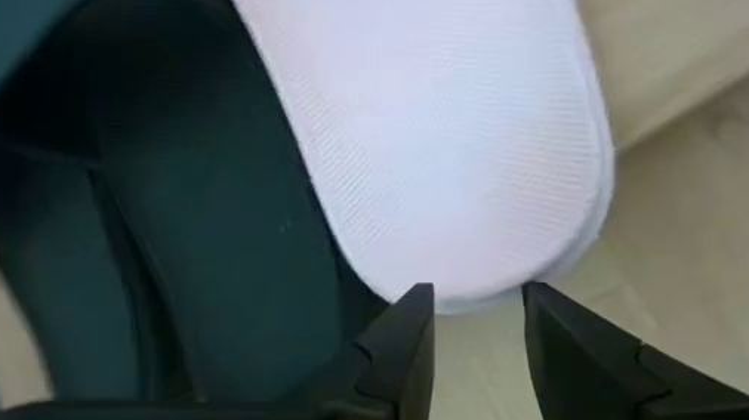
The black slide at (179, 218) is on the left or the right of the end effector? Left
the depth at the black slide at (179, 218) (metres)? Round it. About 0.17 m
